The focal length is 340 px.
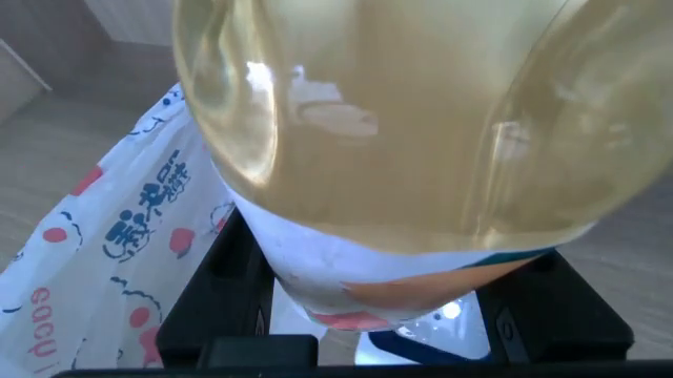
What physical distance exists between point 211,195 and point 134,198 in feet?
0.27

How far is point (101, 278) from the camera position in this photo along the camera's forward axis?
0.769 feet

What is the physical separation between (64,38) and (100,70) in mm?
68

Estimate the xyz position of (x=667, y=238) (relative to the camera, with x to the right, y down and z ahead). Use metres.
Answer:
(0.297, 0.047, 0.303)

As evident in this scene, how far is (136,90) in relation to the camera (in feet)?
1.84

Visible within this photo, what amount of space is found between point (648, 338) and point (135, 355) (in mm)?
400

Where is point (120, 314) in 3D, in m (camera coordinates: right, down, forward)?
(-0.166, 0.099, 0.263)

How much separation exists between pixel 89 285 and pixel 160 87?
0.42 metres

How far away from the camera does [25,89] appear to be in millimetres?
522

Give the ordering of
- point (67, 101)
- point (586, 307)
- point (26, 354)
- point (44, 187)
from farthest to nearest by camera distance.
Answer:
point (67, 101), point (44, 187), point (26, 354), point (586, 307)

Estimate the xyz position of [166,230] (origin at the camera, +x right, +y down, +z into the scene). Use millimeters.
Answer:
(-143, 37, 291)

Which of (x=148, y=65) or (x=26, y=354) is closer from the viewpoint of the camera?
(x=26, y=354)

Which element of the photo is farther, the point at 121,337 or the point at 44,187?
the point at 44,187

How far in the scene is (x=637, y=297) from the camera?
0.27 metres

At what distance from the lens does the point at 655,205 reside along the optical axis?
323 millimetres

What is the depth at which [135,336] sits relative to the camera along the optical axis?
0.914ft

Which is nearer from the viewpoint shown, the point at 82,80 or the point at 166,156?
the point at 166,156

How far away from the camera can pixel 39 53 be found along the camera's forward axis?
0.52 m

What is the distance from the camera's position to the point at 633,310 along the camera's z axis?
269 millimetres

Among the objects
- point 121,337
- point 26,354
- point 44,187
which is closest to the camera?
point 26,354

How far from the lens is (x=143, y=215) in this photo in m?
0.26

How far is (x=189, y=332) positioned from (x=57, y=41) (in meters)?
0.67

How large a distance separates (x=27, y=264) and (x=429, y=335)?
24.1 centimetres
